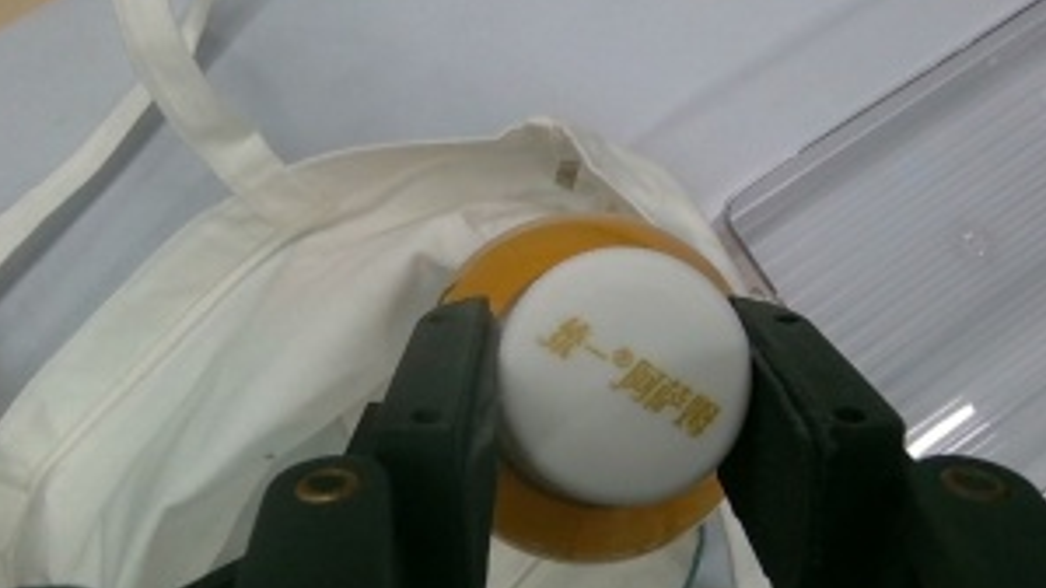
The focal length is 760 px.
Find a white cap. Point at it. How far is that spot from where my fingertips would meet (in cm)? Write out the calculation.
Where the fingertips would meet: pixel (604, 355), depth ~ 11.2 cm
White cap: pixel (624, 358), depth ~ 9.0 cm
Ahead = object depth - fingertip depth = 9.0 - 11.2 = -2.2 cm
Right of the fingertips ~ 0.0 cm
Down from the fingertips ~ -0.1 cm
Distance = sqrt(ahead**2 + right**2 + down**2) = sqrt((-2.2)**2 + 0.0**2 + (-0.1)**2) = 2.2 cm
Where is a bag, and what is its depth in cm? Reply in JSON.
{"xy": [208, 386], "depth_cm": 27.2}
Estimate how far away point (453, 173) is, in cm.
30.0
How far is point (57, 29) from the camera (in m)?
0.363
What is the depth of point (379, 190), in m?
0.314
